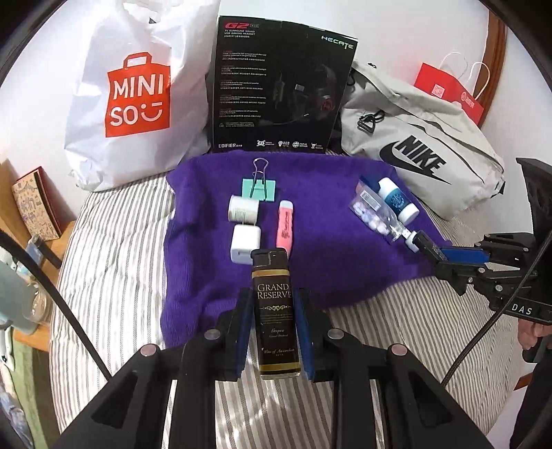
**the depth at point (194,288)? Reply in plain English.**
Approximately 6.0 inches.

**the depth at point (248,416)? Reply in plain English.**
Approximately 5.0 inches.

**the depth at point (197,170)? Reply in plain English.**
Approximately 9.7 inches.

**the depth at point (131,264)? Reply in plain English.**
Approximately 7.6 inches.

**the depth at point (338,201)? Reply in plain English.**
Approximately 11.3 inches.

